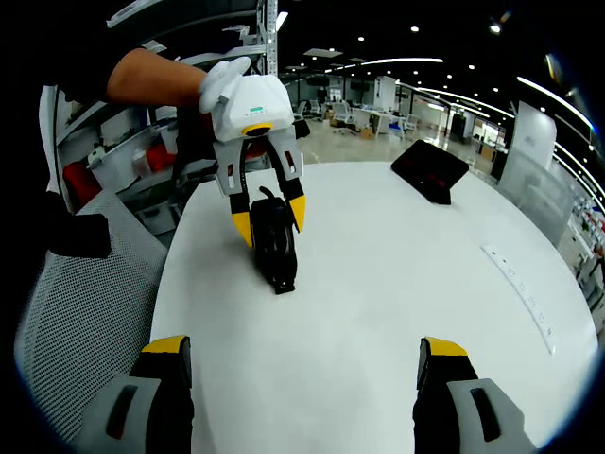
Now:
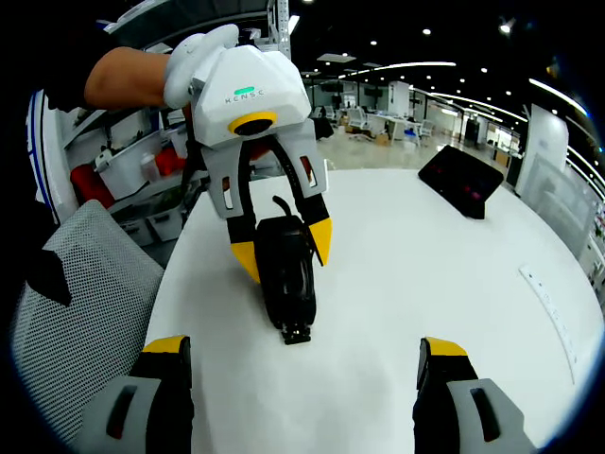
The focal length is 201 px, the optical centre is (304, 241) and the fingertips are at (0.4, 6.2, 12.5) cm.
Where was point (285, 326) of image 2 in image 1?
[274, 278]
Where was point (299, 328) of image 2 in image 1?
[286, 280]
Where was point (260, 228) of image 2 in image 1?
[253, 206]
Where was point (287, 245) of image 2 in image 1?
[274, 215]
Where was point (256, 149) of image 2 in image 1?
[253, 146]
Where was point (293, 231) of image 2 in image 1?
[278, 206]
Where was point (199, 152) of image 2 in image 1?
[208, 146]
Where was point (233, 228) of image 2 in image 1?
[234, 202]
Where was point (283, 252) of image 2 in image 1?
[271, 220]
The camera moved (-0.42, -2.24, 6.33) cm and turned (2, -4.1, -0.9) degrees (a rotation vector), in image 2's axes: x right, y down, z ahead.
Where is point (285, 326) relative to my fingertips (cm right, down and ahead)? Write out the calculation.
In image 1: (274, 278)
Lens distortion: too large to triangulate
Depth by eye: about 16.4 cm
Right of the camera: about -1.7 cm
Down from the camera: about 7.5 cm
From the fingertips = (right, down, depth) - fingertips = (-1.7, 7.5, 16.4) - (0.4, 6.2, 12.5) = (-2.1, 1.3, 3.9) cm
If I closed now, would that point be between the fingertips? no
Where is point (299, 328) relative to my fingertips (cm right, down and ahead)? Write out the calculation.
In image 1: (286, 280)
Lens distortion: too large to triangulate
Depth by eye: about 16.4 cm
Right of the camera: about -0.4 cm
Down from the camera: about 7.6 cm
From the fingertips = (right, down, depth) - fingertips = (-0.4, 7.6, 16.4) - (0.4, 6.2, 12.5) = (-0.8, 1.4, 3.9) cm
If I closed now, would that point be between the fingertips? no
